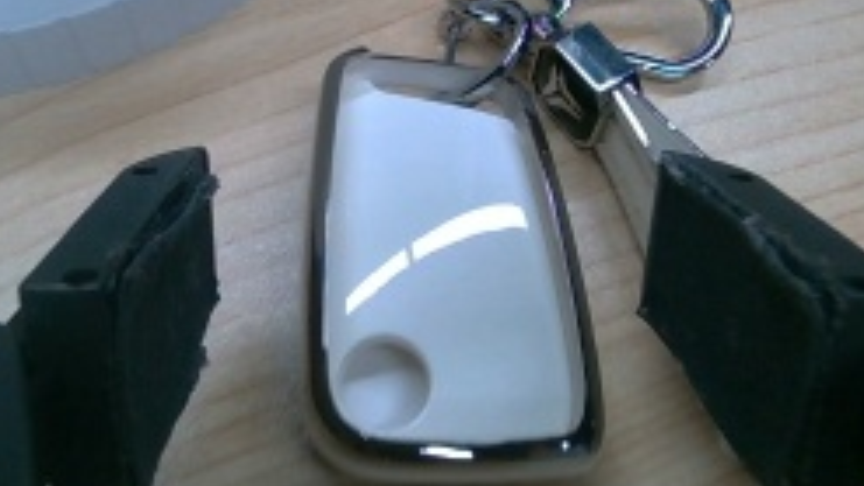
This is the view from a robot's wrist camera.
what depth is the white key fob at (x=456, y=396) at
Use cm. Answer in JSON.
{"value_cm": 10.1}

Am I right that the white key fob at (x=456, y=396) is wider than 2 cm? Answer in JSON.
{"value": true}

